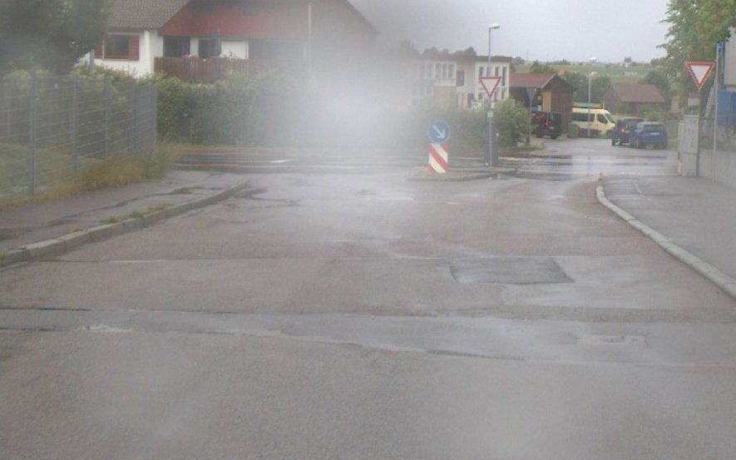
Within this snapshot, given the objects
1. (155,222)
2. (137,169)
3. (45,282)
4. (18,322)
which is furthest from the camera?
(137,169)

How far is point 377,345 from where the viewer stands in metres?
9.71

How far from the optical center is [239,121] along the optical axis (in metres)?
66.2

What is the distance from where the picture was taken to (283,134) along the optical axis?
65.7 meters

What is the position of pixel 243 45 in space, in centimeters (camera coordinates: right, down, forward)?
(-705, -999, 7689)

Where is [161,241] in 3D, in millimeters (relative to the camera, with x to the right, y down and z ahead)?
(-2658, 129, 17927)

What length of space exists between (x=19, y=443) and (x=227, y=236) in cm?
1227

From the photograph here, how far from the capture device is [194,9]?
7738 cm

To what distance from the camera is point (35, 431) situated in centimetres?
707

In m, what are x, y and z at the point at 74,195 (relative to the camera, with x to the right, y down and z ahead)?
(-5.32, -0.63, 25.25)

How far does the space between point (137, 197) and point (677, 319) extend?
52.6 ft

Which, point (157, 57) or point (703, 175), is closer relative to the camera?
point (703, 175)

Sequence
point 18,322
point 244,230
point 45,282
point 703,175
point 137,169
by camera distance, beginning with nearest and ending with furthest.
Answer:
point 18,322 → point 45,282 → point 244,230 → point 137,169 → point 703,175

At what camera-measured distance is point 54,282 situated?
1361 cm

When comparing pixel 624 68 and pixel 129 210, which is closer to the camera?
pixel 129 210

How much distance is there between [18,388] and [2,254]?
7181 millimetres

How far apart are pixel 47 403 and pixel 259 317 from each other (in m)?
3.44

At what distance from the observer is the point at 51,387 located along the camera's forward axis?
26.9ft

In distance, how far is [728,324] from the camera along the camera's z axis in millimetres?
10424

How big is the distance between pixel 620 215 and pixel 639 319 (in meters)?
12.0

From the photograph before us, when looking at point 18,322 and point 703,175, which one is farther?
point 703,175

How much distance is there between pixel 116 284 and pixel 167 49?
64.1 meters

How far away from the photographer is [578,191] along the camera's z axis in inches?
1193
